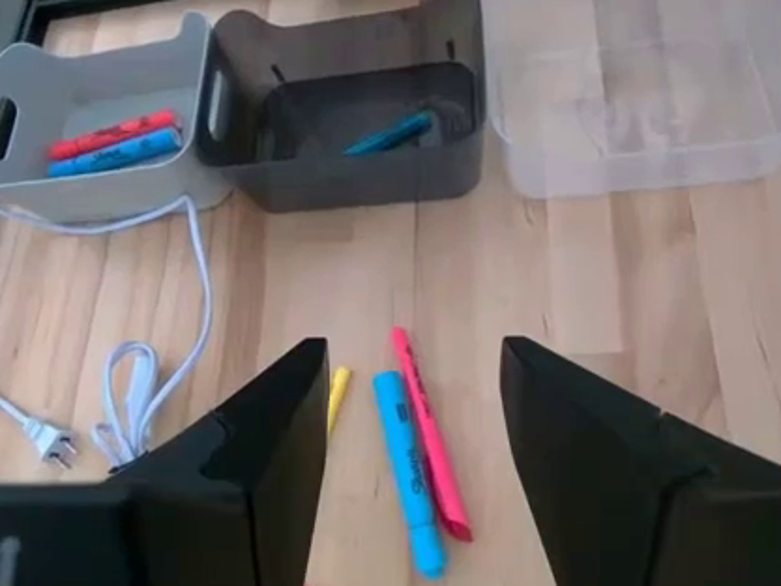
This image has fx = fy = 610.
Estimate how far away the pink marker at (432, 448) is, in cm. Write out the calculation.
Physical size ~ 13.4 cm
Endpoints: (395, 328), (460, 539)
Size in pixels = sqrt((460 - 395)**2 + (539 - 328)**2) = 221 px
Depth = focal length * physical size / size in pixels = 610 * 13.4 / 221 = 37.0 cm
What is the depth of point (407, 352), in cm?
40.0
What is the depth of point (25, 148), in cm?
51.0
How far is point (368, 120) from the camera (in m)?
0.483
